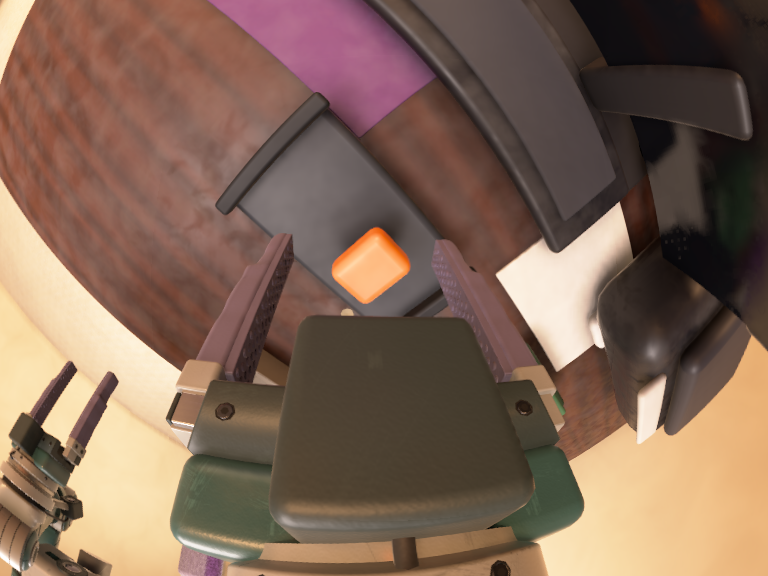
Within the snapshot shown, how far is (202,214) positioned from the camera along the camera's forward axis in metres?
0.268

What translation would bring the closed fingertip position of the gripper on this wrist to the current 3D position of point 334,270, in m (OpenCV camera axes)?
(-0.028, 0.008, 0.067)

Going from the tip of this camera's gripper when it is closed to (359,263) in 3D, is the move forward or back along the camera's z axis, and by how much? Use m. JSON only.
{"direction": "forward", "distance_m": 0.061}

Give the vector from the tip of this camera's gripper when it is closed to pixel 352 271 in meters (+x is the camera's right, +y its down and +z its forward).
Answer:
(-0.013, 0.009, 0.065)

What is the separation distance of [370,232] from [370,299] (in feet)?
0.184

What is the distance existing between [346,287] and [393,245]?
0.051 meters

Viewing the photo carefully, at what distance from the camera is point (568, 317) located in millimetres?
375

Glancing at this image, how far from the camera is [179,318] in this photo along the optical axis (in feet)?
1.090

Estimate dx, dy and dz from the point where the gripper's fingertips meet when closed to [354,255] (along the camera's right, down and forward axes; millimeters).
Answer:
(-11, -3, 60)

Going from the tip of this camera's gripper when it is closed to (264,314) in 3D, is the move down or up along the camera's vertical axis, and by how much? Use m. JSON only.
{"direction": "down", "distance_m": 0.032}

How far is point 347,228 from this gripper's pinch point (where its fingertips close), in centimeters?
9.9

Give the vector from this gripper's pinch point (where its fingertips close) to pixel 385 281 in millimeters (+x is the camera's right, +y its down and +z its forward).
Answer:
(13, 17, 71)

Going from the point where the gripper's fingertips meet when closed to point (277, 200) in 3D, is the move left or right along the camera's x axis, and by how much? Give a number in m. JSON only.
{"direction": "left", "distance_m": 0.081}

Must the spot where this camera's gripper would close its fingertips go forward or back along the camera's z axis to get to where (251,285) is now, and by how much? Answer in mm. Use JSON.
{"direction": "back", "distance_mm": 57}

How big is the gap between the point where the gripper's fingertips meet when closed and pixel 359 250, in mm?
60

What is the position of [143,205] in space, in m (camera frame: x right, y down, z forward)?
(-0.274, -0.094, 0.251)

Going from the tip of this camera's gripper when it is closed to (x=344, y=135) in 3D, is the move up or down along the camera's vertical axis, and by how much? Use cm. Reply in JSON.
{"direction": "up", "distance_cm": 10.1}

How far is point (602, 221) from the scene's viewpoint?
299mm

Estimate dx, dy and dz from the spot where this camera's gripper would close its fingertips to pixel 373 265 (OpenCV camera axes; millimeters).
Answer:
(3, 5, 63)

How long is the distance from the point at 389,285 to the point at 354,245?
0.043 meters
